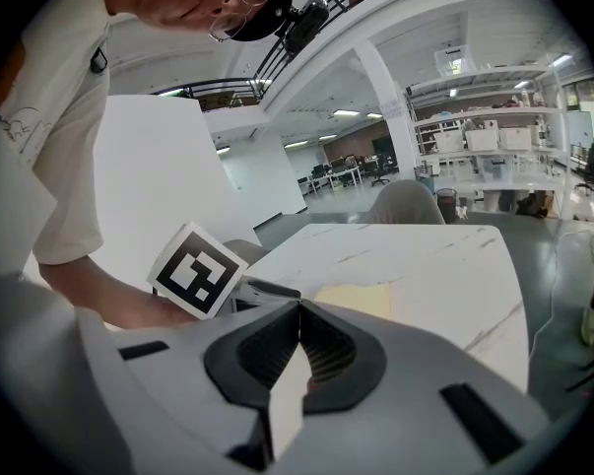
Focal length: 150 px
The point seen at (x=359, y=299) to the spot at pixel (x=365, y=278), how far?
57 mm
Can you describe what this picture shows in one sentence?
A fisheye view from a gripper shows a white marbled table with a person in a white shirt beside it, in a bright workspace with shelves and desks in the background.
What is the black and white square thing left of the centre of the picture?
A printed square marker
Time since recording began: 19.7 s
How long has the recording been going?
19.7 seconds
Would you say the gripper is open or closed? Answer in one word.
Closed
